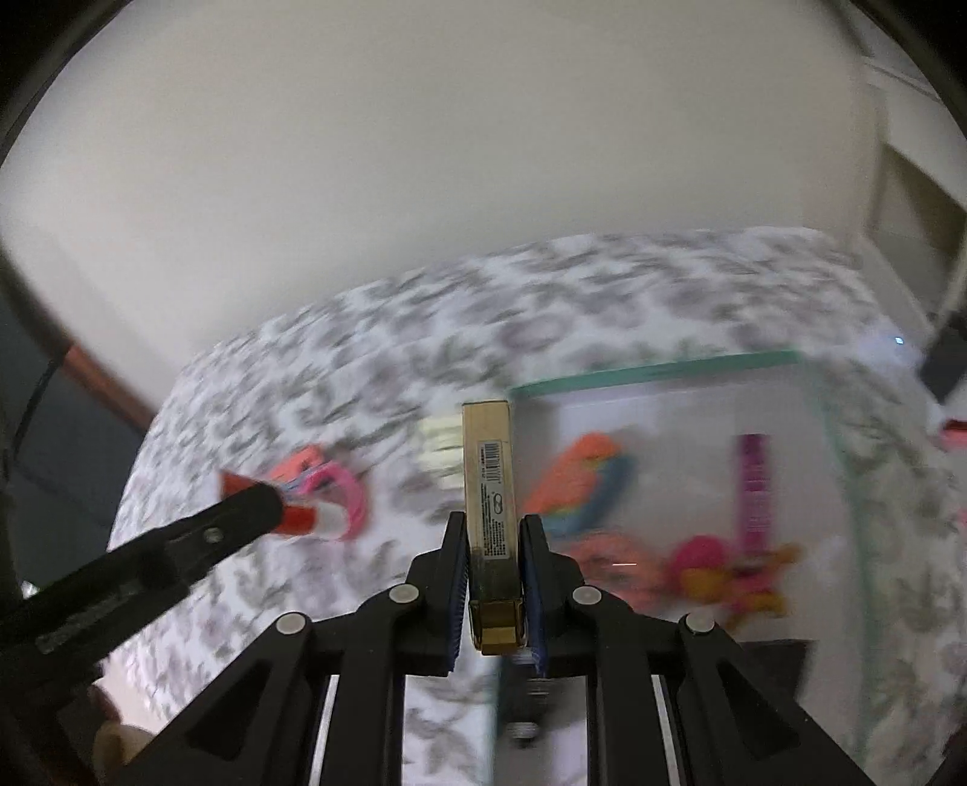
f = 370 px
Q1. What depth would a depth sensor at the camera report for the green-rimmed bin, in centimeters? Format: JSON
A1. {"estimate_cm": 24.3}

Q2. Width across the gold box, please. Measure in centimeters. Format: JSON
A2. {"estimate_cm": 1.5}

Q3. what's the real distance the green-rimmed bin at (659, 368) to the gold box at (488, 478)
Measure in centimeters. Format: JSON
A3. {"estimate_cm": 18.5}

